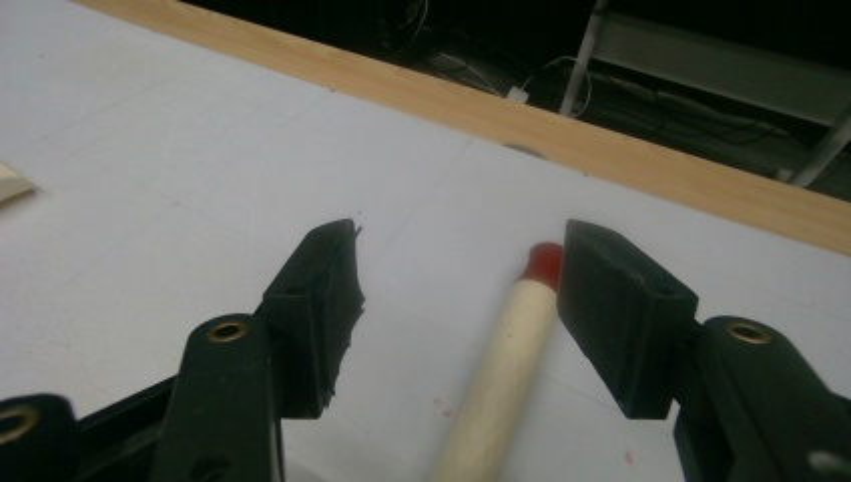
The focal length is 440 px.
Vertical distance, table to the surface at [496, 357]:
2 cm
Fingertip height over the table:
9 cm
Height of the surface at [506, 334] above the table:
2 cm
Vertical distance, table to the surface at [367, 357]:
0 cm
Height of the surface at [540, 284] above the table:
2 cm
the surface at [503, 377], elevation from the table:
2 cm
